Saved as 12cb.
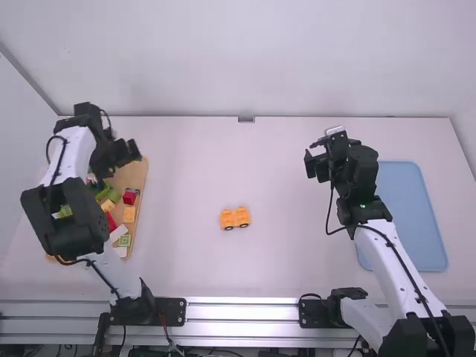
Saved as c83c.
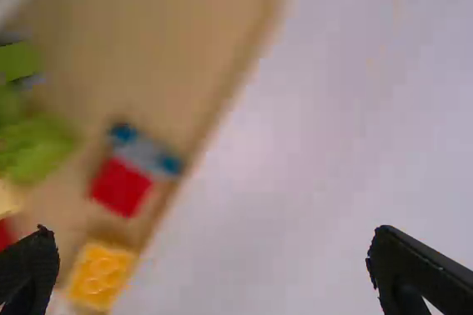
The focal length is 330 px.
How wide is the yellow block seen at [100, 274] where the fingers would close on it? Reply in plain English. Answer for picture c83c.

From the image, the width of the yellow block seen at [100, 274] is estimated at 4.0 cm.

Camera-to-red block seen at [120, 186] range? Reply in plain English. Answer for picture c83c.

In camera coordinates, the red block seen at [120, 186] has a depth of 21.0 cm.

